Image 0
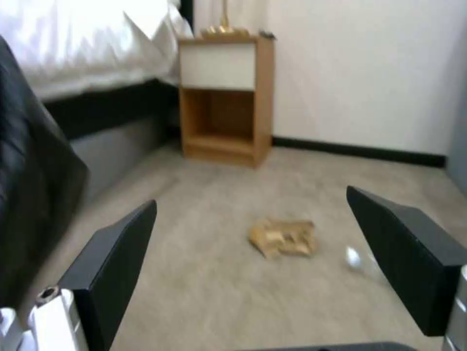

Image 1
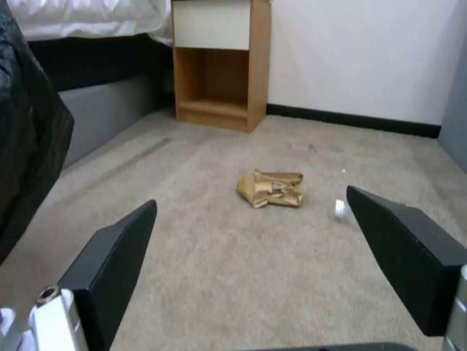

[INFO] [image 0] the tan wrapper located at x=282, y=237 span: 0.18 m
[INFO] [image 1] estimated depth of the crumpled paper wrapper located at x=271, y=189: 0.64 m
